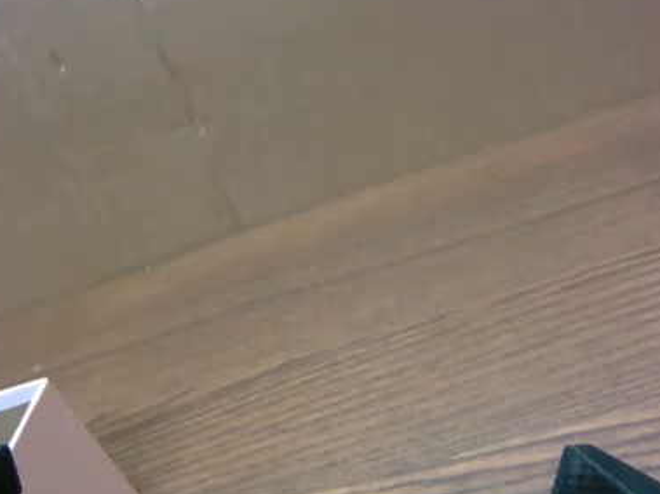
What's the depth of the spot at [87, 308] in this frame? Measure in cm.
It's about 59.9cm away.
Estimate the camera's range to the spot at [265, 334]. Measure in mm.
Approximately 449mm.
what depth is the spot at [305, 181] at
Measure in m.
It's about 0.614m away.
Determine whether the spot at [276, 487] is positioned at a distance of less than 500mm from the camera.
yes
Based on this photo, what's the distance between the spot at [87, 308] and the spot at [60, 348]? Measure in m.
Close to 0.068m.
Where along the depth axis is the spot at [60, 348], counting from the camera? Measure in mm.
I'd estimate 540mm.
